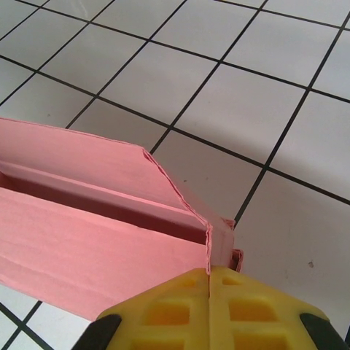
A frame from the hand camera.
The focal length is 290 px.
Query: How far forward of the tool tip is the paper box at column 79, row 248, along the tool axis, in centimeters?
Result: Roughly 3.0 centimeters.
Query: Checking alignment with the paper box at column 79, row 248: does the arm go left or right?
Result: Left!
